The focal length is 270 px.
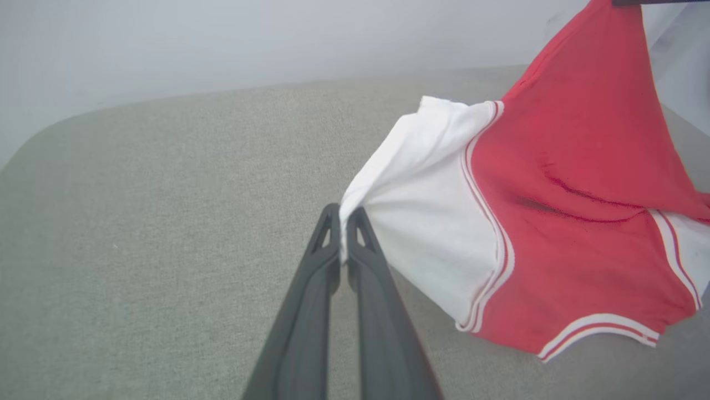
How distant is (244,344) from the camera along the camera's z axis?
0.689 ft

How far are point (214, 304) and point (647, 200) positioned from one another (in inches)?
16.50

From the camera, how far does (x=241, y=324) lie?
8.57 inches

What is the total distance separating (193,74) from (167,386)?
578mm

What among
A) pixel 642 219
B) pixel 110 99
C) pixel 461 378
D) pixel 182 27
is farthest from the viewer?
pixel 110 99

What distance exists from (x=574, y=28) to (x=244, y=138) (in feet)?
1.22

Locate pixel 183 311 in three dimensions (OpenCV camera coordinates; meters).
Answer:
(-0.142, 0.100, 0.220)

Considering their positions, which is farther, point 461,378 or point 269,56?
point 269,56

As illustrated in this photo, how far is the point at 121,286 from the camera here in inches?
9.03

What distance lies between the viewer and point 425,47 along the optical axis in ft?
2.17

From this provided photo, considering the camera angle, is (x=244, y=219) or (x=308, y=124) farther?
(x=308, y=124)

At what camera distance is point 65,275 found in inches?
9.19

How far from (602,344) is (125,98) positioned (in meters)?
0.86

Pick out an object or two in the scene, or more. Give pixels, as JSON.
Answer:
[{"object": "white sleeve", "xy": [427, 205]}]

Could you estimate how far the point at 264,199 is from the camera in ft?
0.94

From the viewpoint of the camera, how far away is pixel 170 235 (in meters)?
0.26

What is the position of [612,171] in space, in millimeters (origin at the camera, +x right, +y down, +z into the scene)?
(253, -18, 257)

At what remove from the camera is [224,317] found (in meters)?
0.22
